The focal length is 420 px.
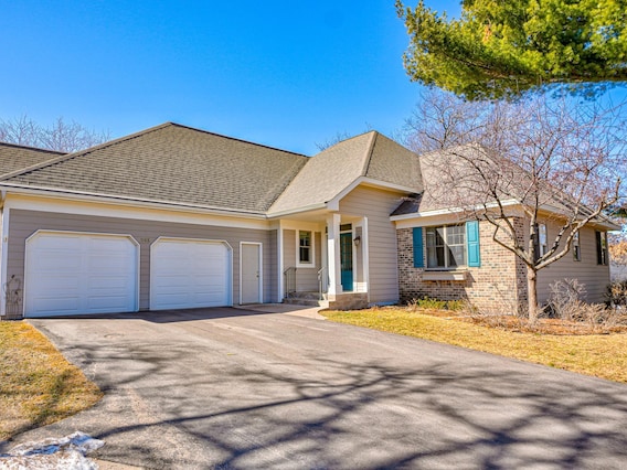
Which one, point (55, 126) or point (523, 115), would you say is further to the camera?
point (55, 126)

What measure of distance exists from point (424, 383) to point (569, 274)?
449 inches

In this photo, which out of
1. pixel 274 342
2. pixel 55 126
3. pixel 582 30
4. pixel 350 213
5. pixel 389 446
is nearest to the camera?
pixel 389 446

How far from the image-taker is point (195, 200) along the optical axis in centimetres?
1263

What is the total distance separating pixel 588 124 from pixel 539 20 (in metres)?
2.35

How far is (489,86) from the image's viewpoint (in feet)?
34.5

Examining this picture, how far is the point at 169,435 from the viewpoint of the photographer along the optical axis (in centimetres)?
348

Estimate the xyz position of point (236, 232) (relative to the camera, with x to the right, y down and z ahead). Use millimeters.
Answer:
(-2473, -89, 13535)

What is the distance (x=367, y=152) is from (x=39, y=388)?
12.4 metres

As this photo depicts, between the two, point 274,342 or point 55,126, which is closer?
point 274,342

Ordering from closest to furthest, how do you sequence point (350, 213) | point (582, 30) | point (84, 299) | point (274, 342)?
point (274, 342), point (582, 30), point (84, 299), point (350, 213)

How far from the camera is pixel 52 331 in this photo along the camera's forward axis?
792 centimetres

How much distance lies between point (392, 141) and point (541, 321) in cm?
945

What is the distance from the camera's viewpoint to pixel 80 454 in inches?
119

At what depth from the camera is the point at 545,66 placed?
9.13 meters

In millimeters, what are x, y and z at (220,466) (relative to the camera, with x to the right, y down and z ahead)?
(-667, 1650, 2999)

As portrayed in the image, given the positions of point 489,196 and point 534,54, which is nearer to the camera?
point 534,54

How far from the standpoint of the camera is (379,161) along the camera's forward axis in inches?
590

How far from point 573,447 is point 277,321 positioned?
712cm

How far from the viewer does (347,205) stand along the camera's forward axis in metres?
13.0

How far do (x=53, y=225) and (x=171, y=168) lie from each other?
172 inches

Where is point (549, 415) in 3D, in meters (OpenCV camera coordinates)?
(2.28, 1.75, 4.19)

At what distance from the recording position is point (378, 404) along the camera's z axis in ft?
14.5
